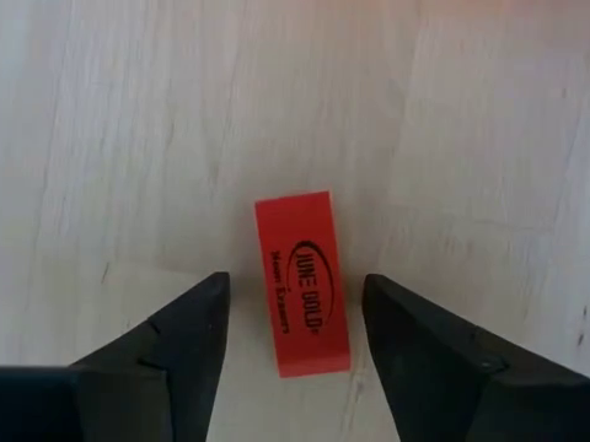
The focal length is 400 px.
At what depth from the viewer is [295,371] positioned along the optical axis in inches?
4.01

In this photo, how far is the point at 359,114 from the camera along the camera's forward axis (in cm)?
10.8

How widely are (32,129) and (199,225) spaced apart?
5.2 centimetres

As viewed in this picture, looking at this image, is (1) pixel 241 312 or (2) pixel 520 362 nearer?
(2) pixel 520 362

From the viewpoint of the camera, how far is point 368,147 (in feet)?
0.355

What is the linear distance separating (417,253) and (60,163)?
0.327 feet

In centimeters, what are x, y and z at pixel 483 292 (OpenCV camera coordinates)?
(5.1, 2.0, 11.2)

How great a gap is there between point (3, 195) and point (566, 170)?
0.153 meters

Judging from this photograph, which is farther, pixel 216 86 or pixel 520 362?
pixel 216 86

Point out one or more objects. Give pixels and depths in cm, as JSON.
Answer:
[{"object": "table", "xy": [49, 146], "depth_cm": 10.2}, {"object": "red eraser", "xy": [304, 298], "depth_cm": 10.0}]

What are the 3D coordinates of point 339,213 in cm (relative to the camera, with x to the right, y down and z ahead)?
(1.2, -0.2, 10.8)

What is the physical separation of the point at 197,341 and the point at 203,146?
55 mm

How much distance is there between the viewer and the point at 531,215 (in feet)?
0.368

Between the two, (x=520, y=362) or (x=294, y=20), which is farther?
(x=294, y=20)

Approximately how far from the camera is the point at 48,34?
10.1 centimetres

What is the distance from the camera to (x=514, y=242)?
0.368ft

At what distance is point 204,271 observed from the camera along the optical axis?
0.350ft

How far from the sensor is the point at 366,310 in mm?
103
